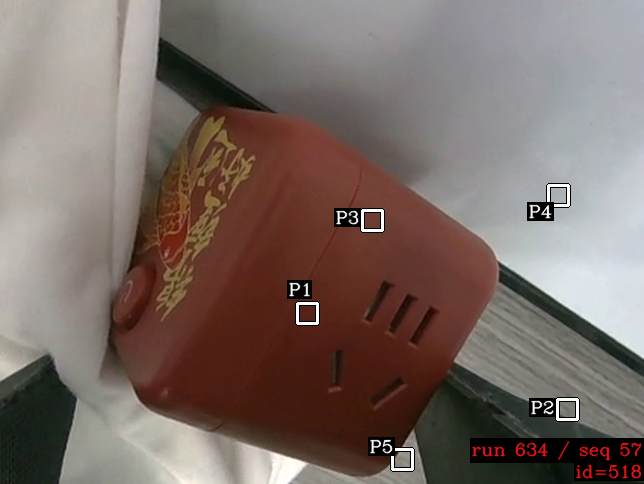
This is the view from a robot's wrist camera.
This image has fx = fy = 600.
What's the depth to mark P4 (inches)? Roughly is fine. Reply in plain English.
I'd say 6 in.
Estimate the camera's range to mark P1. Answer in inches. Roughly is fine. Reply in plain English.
Depth: 4 in.
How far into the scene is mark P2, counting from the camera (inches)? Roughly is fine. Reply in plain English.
Roughly 8 in from the viewpoint.
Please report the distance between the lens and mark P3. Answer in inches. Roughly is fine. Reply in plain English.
Maybe 4 in.
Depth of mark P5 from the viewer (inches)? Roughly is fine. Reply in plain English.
Depth: 8 in.
